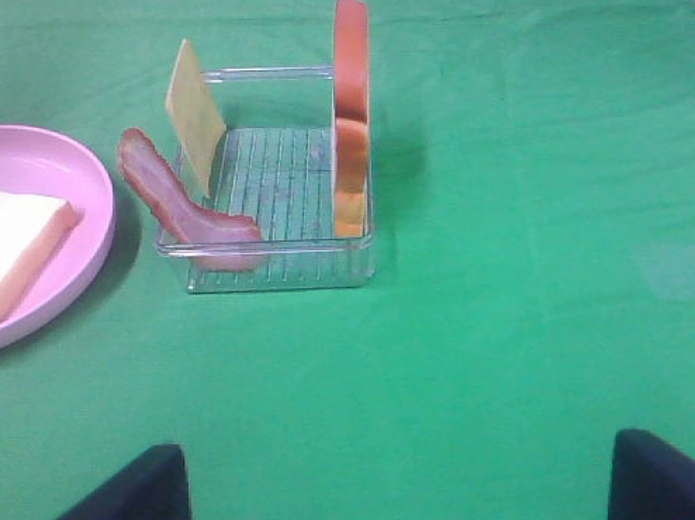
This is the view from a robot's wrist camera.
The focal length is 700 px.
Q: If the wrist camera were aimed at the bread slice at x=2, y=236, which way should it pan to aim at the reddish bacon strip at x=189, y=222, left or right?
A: Right.
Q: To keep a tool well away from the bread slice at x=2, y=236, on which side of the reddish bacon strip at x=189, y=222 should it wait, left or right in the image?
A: Right.
